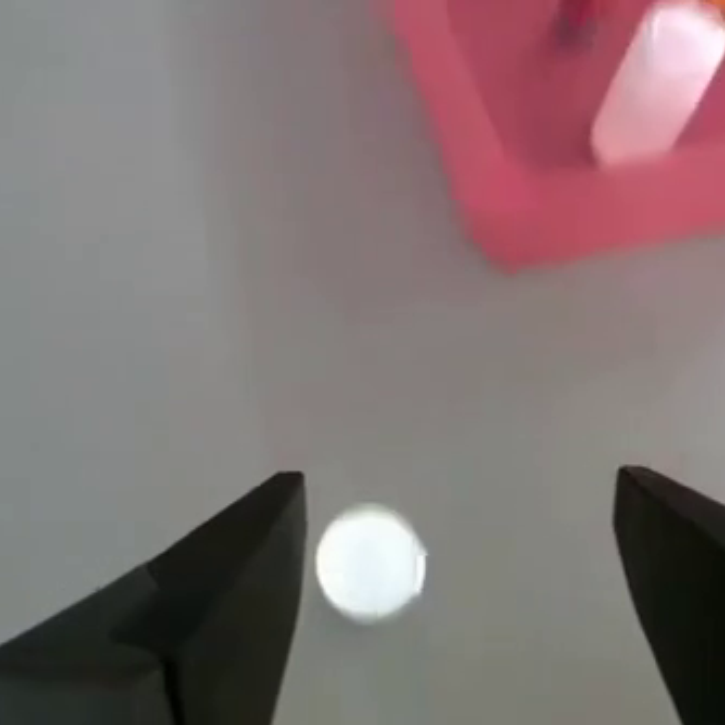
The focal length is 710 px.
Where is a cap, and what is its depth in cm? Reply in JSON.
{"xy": [367, 558], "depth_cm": 17.1}
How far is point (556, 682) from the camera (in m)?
0.22
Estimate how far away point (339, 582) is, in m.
0.17
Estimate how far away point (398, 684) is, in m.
0.22
